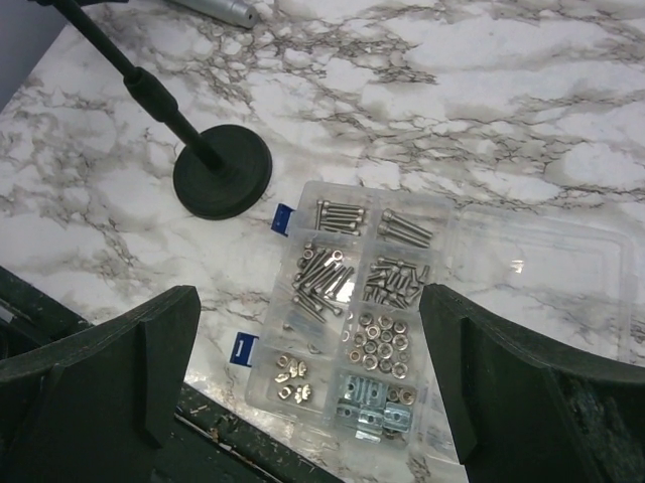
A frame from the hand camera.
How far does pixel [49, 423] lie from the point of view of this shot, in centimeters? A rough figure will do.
about 7 centimeters
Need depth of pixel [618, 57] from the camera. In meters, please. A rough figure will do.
about 0.38 meters
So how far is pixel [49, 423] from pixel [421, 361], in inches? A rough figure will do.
about 11 inches
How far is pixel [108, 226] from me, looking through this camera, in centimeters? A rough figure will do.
about 44 centimeters
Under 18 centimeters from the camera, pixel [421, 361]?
no
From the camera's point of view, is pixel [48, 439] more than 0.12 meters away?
no
